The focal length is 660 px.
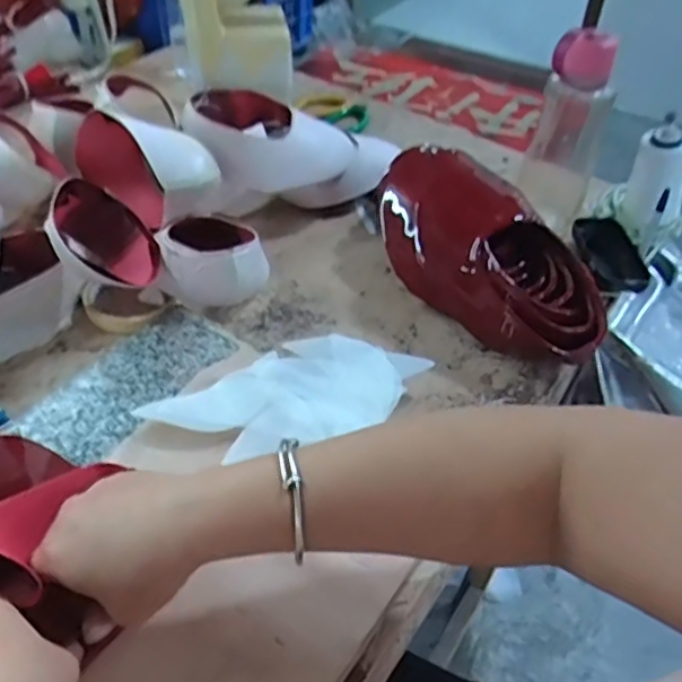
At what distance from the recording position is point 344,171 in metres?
0.708

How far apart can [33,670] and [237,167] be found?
1.597 feet

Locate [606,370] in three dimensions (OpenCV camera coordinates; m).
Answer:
(0.255, 0.029, 0.633)

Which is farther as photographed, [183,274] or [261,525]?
[183,274]

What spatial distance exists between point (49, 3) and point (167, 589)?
31.71 inches

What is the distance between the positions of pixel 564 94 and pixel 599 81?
68mm

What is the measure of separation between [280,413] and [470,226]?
0.250 meters

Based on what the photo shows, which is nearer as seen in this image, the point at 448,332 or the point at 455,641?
the point at 448,332

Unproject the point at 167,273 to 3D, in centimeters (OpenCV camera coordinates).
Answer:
(-15.5, -6.0, 58.9)

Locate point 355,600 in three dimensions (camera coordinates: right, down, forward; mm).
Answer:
(9, 159, 406)

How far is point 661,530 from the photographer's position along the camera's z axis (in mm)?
278

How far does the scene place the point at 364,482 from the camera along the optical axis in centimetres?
32.6

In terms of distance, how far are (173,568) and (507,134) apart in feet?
8.184

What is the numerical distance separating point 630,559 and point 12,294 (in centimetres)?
49.8

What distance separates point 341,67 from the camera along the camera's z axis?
104.29 inches

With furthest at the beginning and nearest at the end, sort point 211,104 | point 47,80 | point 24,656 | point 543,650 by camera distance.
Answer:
point 543,650
point 47,80
point 211,104
point 24,656

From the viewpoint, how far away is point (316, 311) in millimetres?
616

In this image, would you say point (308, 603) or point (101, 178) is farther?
point (101, 178)

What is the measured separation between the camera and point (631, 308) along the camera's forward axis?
676 millimetres

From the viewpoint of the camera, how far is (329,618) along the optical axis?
39.6cm

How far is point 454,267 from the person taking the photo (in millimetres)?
595

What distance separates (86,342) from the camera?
1.902ft

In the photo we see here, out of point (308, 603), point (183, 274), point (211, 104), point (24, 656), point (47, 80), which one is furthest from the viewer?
point (47, 80)
